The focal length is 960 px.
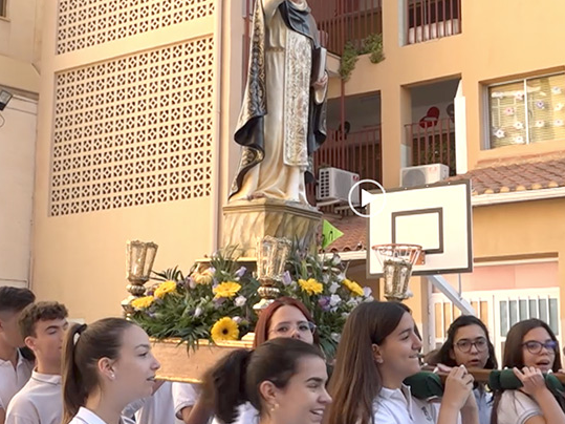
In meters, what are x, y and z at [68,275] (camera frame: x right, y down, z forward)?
(-3.46, 1.03, 15.43)

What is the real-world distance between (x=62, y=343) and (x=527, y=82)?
1197cm

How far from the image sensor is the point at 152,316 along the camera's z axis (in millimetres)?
5461

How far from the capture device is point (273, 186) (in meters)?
6.46

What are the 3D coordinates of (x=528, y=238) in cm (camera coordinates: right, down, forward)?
(326, 35, 1278)

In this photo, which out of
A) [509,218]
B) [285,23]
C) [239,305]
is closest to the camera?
[239,305]

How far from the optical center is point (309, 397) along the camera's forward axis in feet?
9.25

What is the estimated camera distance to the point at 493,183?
1299 centimetres

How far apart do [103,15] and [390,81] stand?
4.82 meters

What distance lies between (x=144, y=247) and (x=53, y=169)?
10432mm

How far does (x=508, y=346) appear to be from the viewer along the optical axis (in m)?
4.38

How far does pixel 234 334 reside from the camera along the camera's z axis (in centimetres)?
515

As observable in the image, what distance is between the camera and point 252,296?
216 inches

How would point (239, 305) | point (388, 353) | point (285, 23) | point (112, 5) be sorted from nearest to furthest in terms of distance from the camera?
point (388, 353)
point (239, 305)
point (285, 23)
point (112, 5)

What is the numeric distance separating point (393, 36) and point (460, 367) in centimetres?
1296

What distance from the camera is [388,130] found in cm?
1552

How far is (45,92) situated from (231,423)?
540 inches

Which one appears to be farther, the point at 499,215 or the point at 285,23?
the point at 499,215

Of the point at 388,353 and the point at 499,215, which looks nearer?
the point at 388,353

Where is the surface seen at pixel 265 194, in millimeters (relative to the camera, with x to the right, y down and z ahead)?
(-112, -115, 6377)

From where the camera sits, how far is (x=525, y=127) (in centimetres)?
1429

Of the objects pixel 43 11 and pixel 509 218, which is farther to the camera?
pixel 43 11

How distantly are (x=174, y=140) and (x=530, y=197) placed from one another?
17.3 feet
